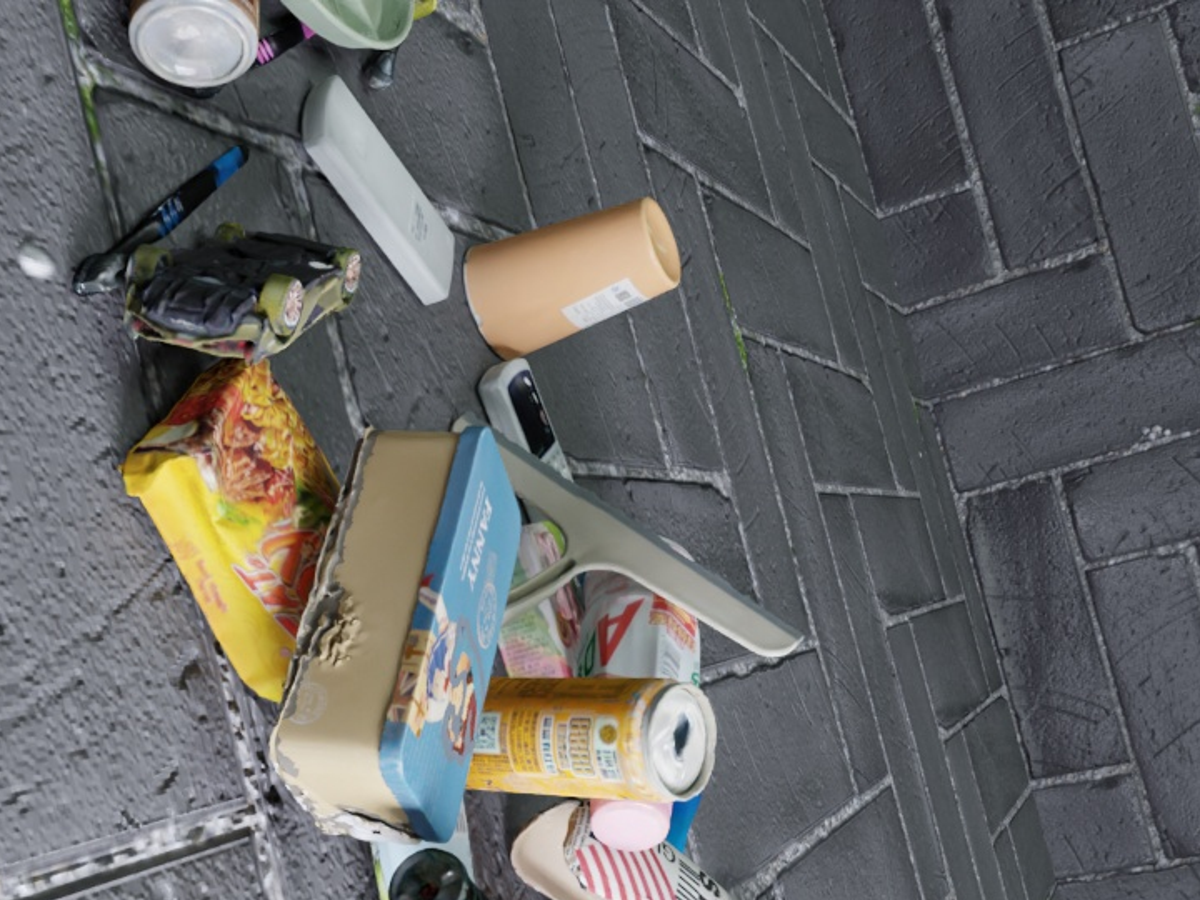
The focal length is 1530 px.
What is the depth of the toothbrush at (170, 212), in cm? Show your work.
Edges: (73, 292), (246, 158)
Actual size parallel to the image plane ~ 9.8 cm
Size in the image = sqrt((246 - 73)**2 + (292 - 158)**2) = 219 px
Distance = focal length * actual size / size in the image = 1530 * 9.8 / 219 = 68.5 cm
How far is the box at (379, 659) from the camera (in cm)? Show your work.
Edges: (442, 432), (352, 836)
Actual size parallel to the image plane ~ 17.7 cm
Size in the image = sqrt((442 - 352)**2 + (836 - 432)**2) = 414 px
Distance = focal length * actual size / size in the image = 1530 * 17.7 / 414 = 65.4 cm
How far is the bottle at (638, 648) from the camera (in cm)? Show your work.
Edges: (640, 585), (631, 851)
Actual size parallel to the image plane ~ 16.7 cm
Size in the image = sqrt((640 - 631)**2 + (851 - 585)**2) = 266 px
Distance = focal length * actual size / size in the image = 1530 * 16.7 / 266 = 96.1 cm
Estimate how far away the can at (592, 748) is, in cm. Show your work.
Edges: (477, 728), (717, 740)
Actual size parallel to the image plane ~ 11.8 cm
Size in the image = sqrt((717 - 477)**2 + (740 - 728)**2) = 240 px
Distance = focal length * actual size / size in the image = 1530 * 11.8 / 240 = 75.2 cm
